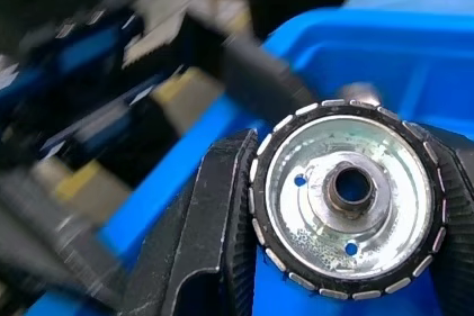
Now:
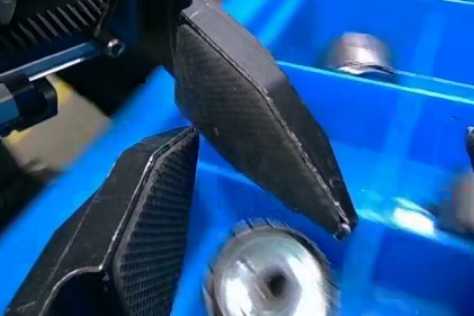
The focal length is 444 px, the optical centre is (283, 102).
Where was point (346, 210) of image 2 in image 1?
moved
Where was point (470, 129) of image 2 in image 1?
moved
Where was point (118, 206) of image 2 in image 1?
on the gripper
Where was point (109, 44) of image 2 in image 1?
moved
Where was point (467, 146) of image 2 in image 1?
moved
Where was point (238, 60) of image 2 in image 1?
moved
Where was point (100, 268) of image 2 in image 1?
on the gripper
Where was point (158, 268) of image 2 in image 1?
on the gripper
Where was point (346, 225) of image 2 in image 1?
moved
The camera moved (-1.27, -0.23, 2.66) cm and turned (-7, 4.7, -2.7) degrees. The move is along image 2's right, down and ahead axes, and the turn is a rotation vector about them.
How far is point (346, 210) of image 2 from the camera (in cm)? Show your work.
Match in image 1: it moved, so can't triangulate
Estimated depth ≈ 8.7 cm
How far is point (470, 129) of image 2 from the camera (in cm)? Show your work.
Match in image 1: it moved, so can't triangulate
Estimated depth ≈ 10.0 cm
